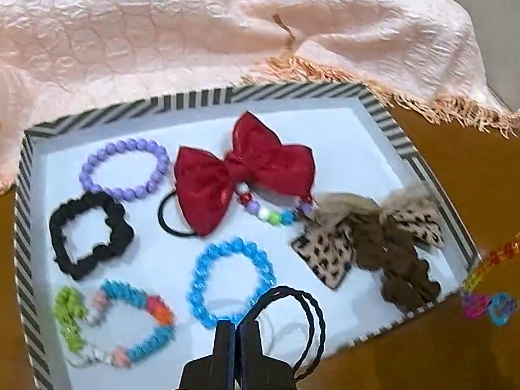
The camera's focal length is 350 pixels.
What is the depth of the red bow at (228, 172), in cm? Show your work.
True span ~ 10.1 cm
Opposite edges: (177, 192), (300, 145)
Span in pixels = sqrt((300 - 177)**2 + (192 - 145)**2) = 132 px
Depth = focal length * true span / span in pixels = 350 * 10.1 / 132 = 26.8 cm
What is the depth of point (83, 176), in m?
0.249
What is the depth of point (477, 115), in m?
0.381
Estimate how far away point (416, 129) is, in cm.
35.3
